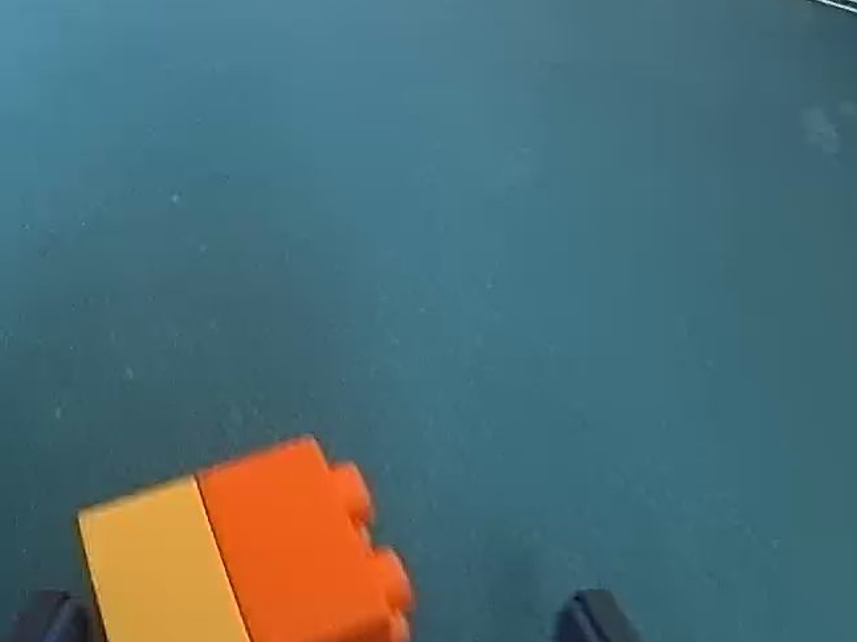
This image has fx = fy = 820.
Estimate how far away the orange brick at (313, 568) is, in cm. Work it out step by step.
Real size ≈ 2.0 cm
Endpoints: (234, 598), (372, 547)
Size in pixels = √((372 − 234)² + (598 − 547)²) = 147 px
Distance = focal length × real size / size in pixels = 820 × 2.0 / 147 = 11.2 cm
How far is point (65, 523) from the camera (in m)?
0.151
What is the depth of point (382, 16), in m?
0.255
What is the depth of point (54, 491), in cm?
15.6
